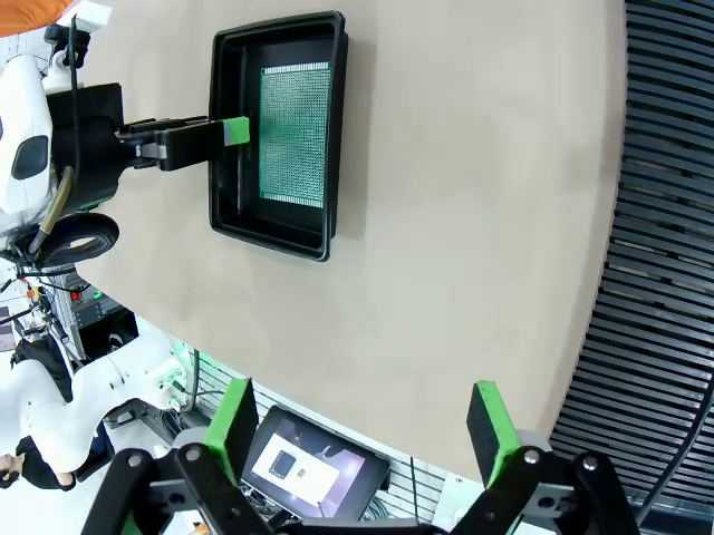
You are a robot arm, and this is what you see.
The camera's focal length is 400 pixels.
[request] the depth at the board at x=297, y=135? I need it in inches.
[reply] 12.4 in, roughly.
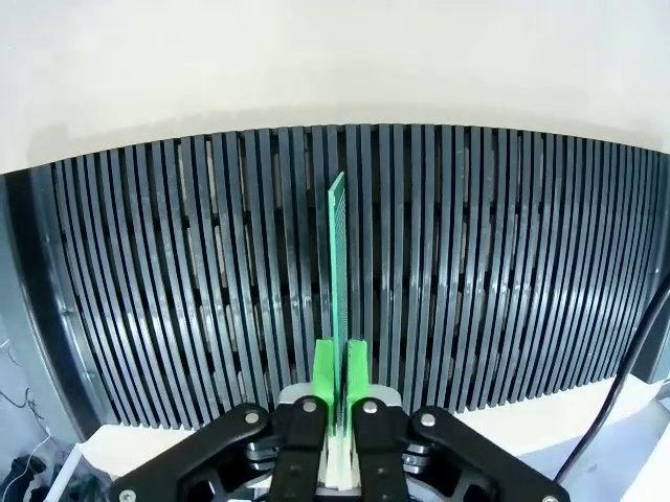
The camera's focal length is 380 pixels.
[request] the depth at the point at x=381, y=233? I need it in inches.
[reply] 7.3 in, roughly.
